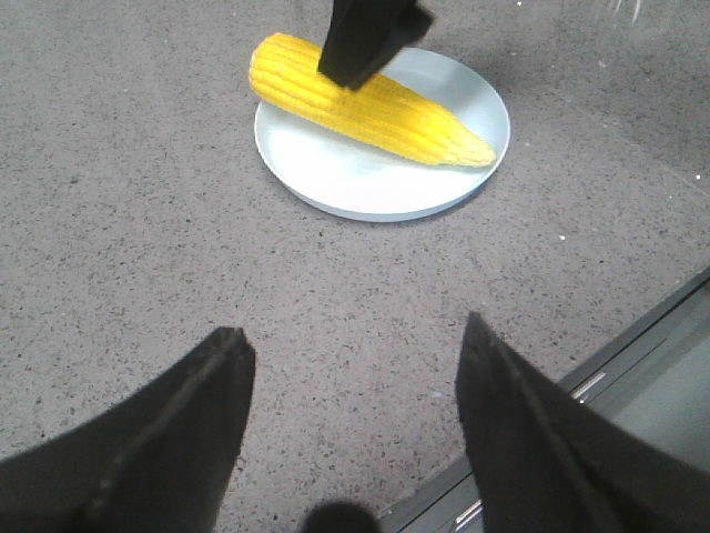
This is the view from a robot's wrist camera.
The Euclidean distance from point (516, 154) to the plate at pixel (334, 178) measures 13.3 cm.
Relative to the camera, the corn at pixel (388, 111) sits at a depth of 36.2 cm.
The plate at pixel (334, 178) appears at a camera distance of 37.8 cm.
The camera's distance to point (651, 446) comes out to 7.5 cm.
The camera sees point (632, 337) at a depth of 31.0 cm.
The difference in camera distance, point (56, 289) minus point (348, 485), is 7.3 cm.
